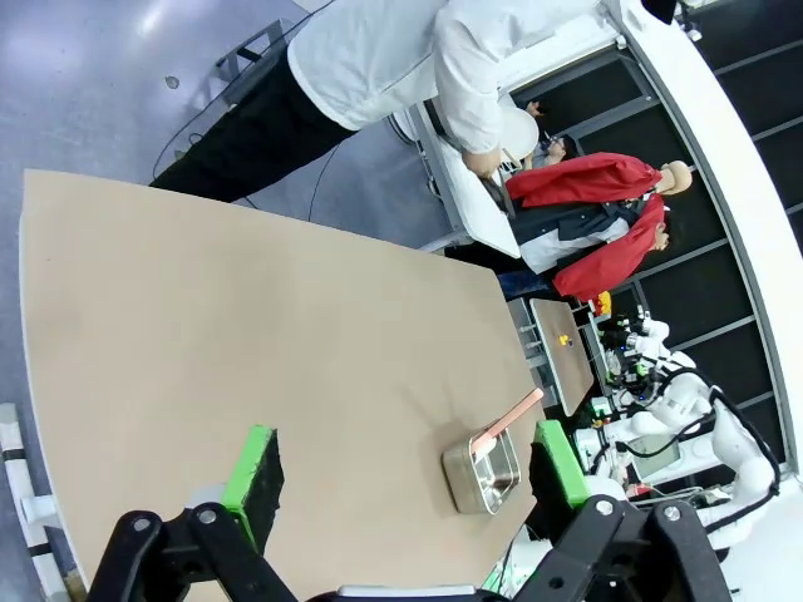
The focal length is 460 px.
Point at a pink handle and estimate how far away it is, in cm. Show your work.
Location: (536, 394)
Edges: (471, 449), (541, 391)
Size in the image = sqrt((541 - 471)^2 + (449 - 391)^2) = 91 px
Real size ≈ 14.0 cm
Depth = focal length * real size / size in the image = 460 * 14.0 / 91 = 70.8 cm
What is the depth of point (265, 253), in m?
0.505
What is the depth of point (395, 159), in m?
3.210
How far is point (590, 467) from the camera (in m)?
1.917
